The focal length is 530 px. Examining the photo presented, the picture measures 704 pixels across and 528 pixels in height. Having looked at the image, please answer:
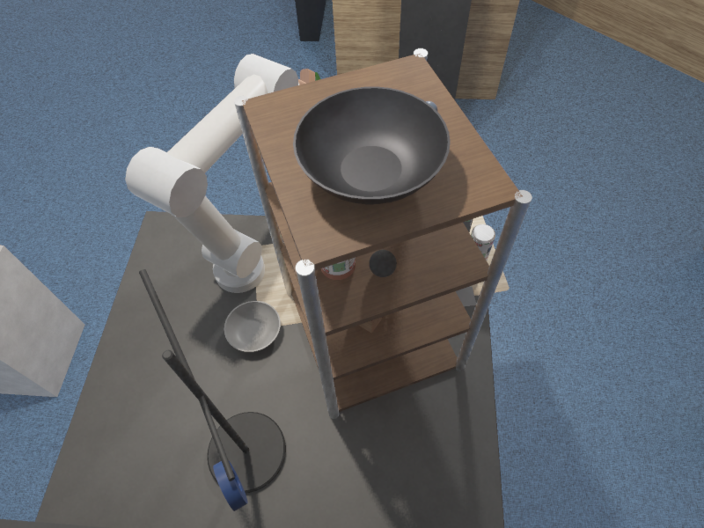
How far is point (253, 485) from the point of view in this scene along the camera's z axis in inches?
40.30

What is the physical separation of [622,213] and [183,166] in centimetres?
222.2

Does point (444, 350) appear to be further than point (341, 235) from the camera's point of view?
Yes

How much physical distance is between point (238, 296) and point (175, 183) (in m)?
0.447

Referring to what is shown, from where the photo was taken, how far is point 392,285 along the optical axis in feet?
2.697

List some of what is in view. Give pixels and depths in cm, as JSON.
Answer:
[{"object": "bowl", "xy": [252, 326], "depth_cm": 121.9}, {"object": "ball", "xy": [383, 263], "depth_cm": 79.8}]

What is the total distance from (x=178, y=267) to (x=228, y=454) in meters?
0.492

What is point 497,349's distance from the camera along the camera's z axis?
2.132m

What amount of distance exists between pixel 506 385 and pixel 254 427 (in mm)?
1261

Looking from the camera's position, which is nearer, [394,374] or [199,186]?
[199,186]

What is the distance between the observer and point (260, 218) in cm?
139.3

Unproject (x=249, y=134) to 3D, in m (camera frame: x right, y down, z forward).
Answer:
(-0.160, -0.203, 0.827)

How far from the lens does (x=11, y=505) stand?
1.872m

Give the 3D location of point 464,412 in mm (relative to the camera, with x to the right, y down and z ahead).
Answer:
(234, 309, 1101)

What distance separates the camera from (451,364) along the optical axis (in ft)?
3.751

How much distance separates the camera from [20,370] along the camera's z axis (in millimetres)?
1860

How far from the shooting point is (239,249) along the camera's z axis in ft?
3.843

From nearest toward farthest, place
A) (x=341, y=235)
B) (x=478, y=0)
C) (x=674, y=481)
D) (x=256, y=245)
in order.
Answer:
(x=341, y=235) → (x=256, y=245) → (x=674, y=481) → (x=478, y=0)
